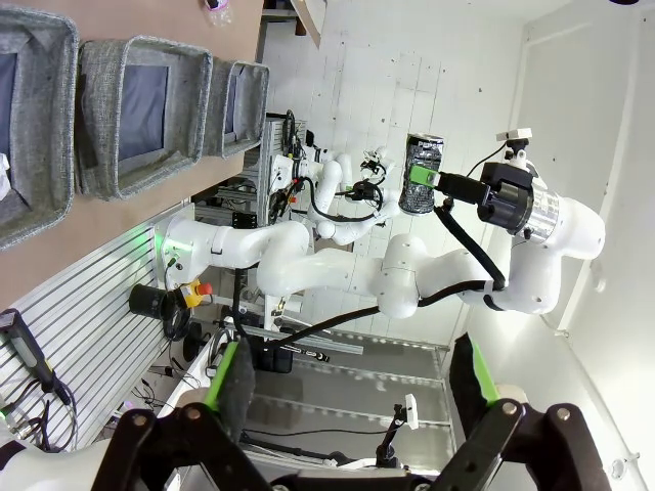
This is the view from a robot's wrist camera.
Q: What distance is the point at (x=84, y=67) from the camera at? Give it in meters. Use a full sentence.
A: In this image, the depth of the point at (x=84, y=67) is roughly 0.35m.
Q: Checking: how far is the point at (x=626, y=440) from my camera right now? Give it in meters. Tell me briefly.
A: Measured from the camera, the point at (x=626, y=440) is 1.15m away.
Q: In this picture, how far from the camera is the point at (x=465, y=27)? Give it in meters. Use a full sentence.
A: From the viewpoint of this photo, the point at (x=465, y=27) is 3.19m away.
Q: which is nearer, the point at (x=445, y=440) or the point at (x=612, y=353)
Use a full sentence.
A: Between the point at (x=445, y=440) and the point at (x=612, y=353), the lens is nearest to the point at (x=612, y=353).
